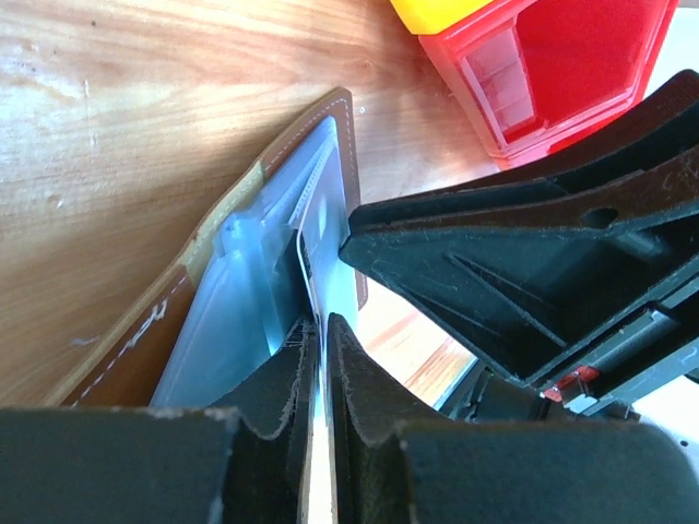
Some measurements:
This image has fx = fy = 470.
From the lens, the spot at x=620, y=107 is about 9.2 inches away.
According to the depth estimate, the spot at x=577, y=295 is 6.1 inches from the camera.
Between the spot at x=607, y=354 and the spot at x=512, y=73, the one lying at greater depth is the spot at x=512, y=73.
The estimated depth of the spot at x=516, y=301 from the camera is 6.1 inches.
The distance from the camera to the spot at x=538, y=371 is 6.3 inches.
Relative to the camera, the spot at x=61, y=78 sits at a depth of 3.5 inches.
